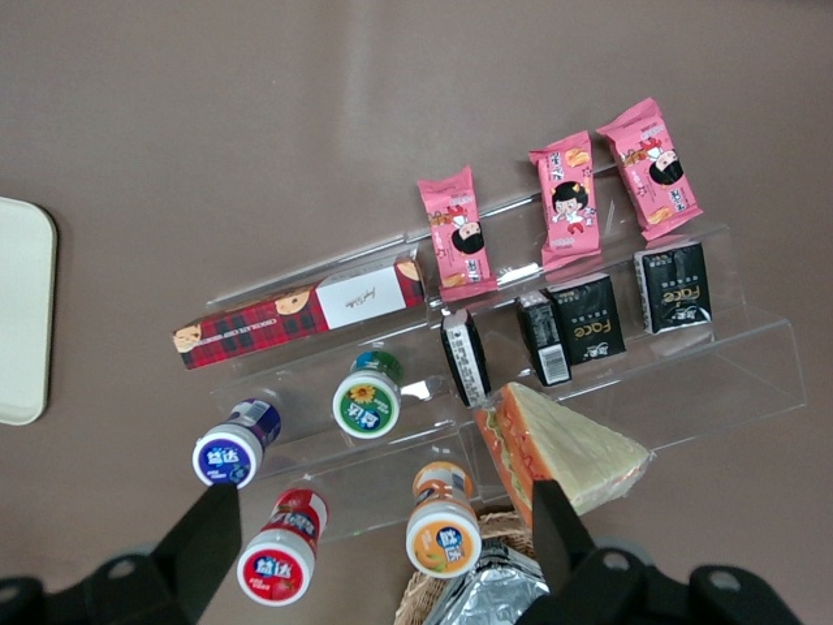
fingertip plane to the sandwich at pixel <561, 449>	19.6 centimetres
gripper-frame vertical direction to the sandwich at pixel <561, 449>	Down
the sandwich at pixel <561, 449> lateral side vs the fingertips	Right
